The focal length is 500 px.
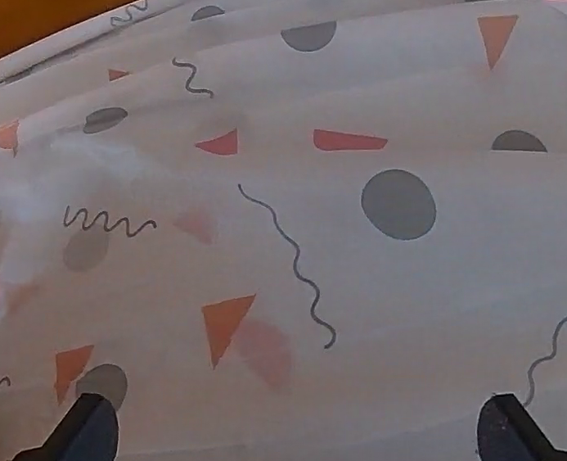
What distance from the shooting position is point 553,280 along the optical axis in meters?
0.18

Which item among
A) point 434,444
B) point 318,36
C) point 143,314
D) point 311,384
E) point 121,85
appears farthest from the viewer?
point 121,85

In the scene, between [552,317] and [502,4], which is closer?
[552,317]

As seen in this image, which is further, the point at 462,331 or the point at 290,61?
the point at 290,61

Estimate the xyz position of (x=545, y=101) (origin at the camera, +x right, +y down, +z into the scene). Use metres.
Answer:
(0.137, -0.069, 0.234)

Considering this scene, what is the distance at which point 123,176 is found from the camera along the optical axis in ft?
0.89

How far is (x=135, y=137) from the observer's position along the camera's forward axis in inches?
10.63

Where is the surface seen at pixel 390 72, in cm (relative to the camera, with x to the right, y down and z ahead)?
(5.7, -8.5, 25.7)

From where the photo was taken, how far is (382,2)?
305 mm

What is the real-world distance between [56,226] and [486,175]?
236 millimetres

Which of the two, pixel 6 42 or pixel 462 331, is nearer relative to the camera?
pixel 462 331

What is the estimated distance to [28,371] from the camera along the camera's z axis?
0.760 ft

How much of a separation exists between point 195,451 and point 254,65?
0.646ft

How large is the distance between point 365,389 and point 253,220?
9.4cm

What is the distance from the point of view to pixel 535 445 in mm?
79

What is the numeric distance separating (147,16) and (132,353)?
256mm

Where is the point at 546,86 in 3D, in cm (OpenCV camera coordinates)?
(14.1, -7.9, 23.7)

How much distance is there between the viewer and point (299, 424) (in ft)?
0.61

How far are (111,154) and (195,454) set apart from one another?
170 mm

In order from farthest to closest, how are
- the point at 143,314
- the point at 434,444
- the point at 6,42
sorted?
1. the point at 6,42
2. the point at 143,314
3. the point at 434,444

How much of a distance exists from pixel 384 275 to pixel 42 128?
0.750 feet

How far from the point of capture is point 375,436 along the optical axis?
0.18 m

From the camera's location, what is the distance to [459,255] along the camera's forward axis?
0.630ft
